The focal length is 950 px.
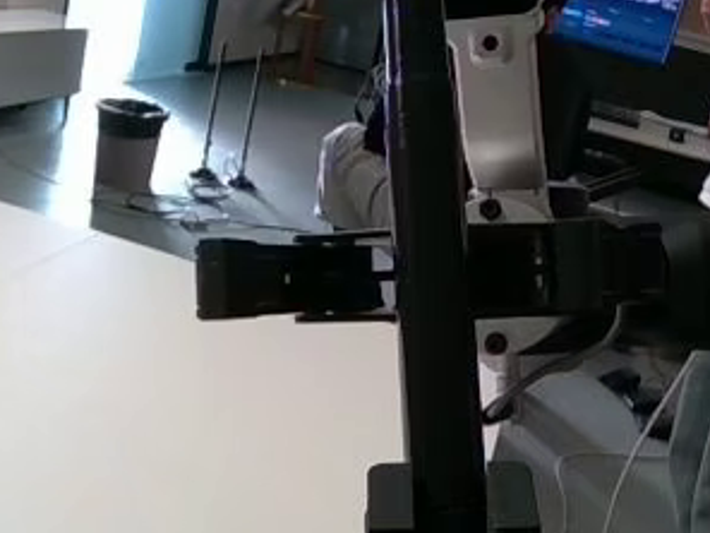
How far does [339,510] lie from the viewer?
0.711 m

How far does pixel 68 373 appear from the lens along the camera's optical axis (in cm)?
75.2

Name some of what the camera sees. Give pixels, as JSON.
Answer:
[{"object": "black pen", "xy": [428, 270]}]

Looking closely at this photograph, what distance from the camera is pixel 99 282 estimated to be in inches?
35.71

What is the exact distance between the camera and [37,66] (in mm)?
3834

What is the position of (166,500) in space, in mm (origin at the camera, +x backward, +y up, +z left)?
(-656, -161, 128)

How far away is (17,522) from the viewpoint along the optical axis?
1.941ft

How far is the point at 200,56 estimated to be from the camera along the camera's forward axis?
5440mm

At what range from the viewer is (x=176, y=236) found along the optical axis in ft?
10.175

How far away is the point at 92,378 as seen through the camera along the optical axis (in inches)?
29.81

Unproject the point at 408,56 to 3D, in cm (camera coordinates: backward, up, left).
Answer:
(-17.9, 4.0, -1.0)

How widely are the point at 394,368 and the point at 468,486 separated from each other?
2.592 feet

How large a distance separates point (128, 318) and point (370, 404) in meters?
0.233
